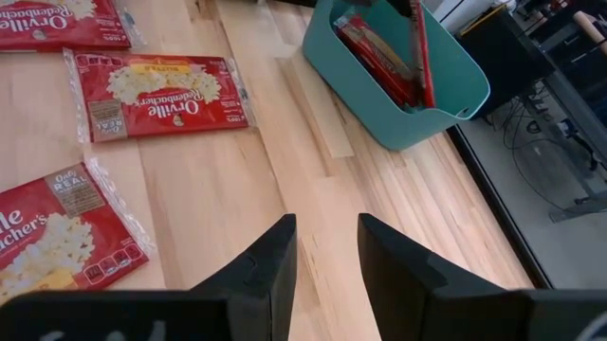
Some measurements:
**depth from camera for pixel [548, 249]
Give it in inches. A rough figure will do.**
82 inches.

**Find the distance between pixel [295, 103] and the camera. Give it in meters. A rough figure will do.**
0.43 meters.

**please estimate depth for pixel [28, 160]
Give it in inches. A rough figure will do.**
10 inches.

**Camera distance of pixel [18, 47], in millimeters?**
289 millimeters.

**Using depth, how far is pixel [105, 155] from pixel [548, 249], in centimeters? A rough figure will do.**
267 centimeters.

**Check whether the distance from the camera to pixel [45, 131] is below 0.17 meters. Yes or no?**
No.

